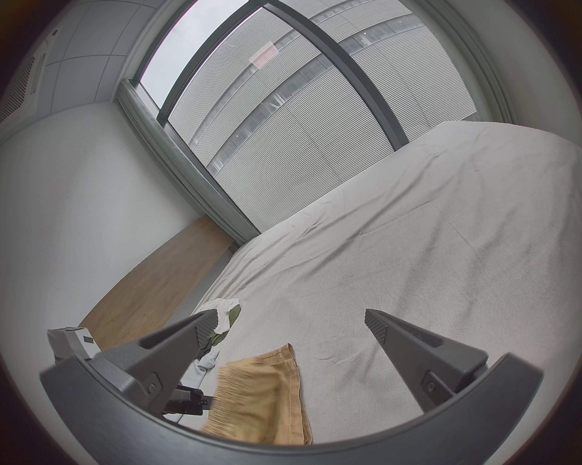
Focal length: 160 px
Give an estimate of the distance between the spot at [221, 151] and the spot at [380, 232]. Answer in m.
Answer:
1.376
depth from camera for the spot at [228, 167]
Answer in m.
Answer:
1.266
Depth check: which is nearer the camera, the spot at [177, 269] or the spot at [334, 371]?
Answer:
spot at [334, 371]
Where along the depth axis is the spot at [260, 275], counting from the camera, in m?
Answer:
0.662
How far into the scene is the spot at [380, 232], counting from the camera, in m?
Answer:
0.375
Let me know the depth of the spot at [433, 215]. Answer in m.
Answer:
0.279
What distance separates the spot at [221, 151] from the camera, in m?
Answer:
1.205
